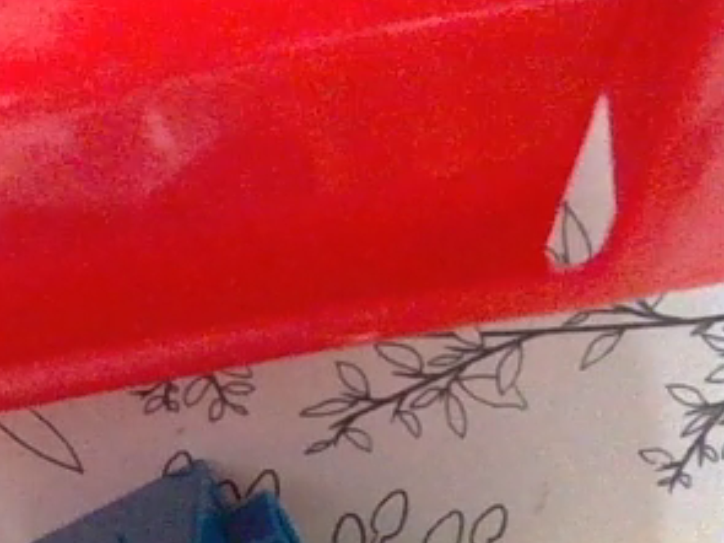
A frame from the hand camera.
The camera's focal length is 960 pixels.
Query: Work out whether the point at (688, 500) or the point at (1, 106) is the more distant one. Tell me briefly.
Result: The point at (688, 500) is deeper.
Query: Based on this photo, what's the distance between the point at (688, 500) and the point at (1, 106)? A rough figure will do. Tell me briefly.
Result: roughly 8 cm
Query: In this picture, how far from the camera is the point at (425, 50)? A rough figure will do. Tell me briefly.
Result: The point at (425, 50) sits about 4 cm away.
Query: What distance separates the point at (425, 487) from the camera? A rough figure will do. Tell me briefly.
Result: 9 cm or so.
